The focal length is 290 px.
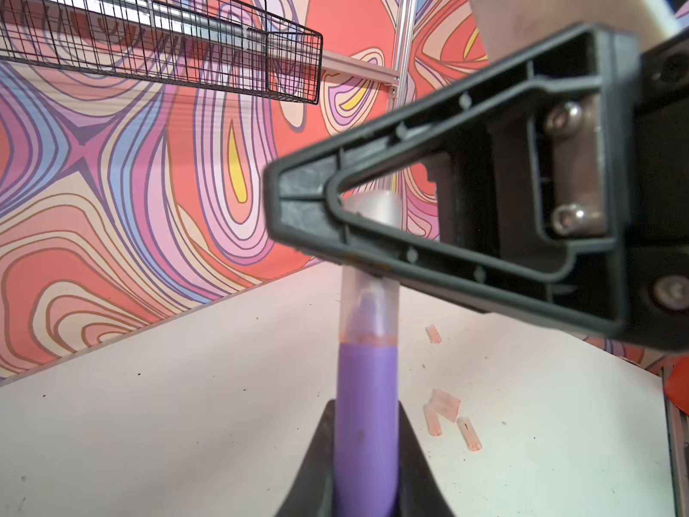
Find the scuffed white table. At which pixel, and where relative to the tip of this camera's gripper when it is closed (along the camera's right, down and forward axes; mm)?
(169, 425), offset (-227, 149, 291)

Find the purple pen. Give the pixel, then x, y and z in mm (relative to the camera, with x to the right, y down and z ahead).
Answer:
[364, 403], at (5, 30, 64)

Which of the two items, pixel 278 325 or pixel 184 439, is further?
pixel 278 325

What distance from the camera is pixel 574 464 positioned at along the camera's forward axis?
1.200ft

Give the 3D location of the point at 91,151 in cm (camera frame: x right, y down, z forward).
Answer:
(-36.7, -14.6, 44.3)

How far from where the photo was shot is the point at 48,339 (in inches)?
18.62

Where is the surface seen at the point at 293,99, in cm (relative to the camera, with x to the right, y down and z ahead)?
(-9.2, -27.5, 53.7)

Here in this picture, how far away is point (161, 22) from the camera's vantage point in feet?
1.358

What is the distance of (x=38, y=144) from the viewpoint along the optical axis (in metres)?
0.405

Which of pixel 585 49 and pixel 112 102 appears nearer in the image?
pixel 585 49

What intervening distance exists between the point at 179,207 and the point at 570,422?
0.725 m

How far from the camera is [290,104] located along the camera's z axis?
24.74 inches

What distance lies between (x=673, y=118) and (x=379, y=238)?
2.91 inches

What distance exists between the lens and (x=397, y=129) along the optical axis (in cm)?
6.4

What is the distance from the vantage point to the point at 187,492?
32.5 cm

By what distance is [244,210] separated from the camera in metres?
0.635

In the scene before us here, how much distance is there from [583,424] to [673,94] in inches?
20.59

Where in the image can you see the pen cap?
(370, 304)

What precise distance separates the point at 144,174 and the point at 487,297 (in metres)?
0.577

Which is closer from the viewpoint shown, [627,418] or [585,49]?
[585,49]
